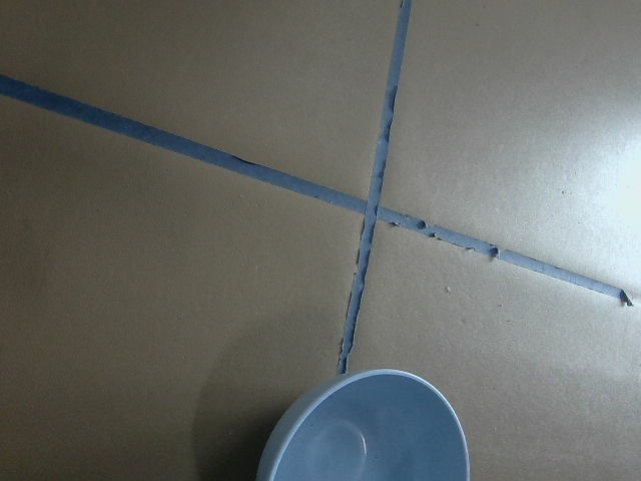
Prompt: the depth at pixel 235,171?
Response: 28.6 cm

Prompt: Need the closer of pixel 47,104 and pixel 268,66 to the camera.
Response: pixel 47,104

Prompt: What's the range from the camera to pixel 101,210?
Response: 25.0 cm

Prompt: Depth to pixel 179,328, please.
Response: 26.5 cm

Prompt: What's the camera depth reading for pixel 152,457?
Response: 25.3 cm

